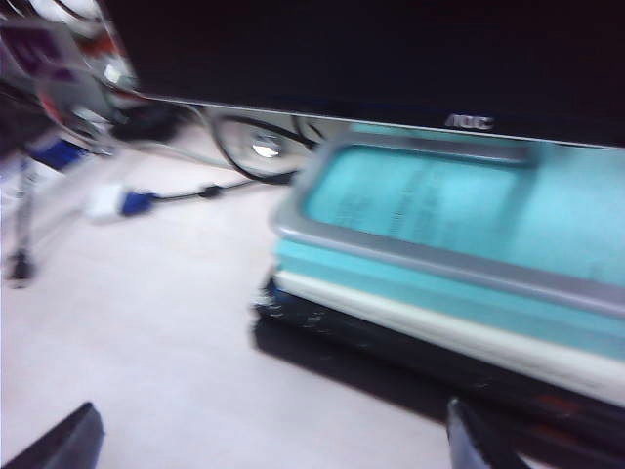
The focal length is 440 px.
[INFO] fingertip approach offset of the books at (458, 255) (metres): 0.193
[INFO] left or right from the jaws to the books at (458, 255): right
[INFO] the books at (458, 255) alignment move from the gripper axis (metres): right 0.101, then down 0.091
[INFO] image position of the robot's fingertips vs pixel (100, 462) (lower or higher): higher
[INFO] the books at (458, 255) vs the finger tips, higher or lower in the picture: higher
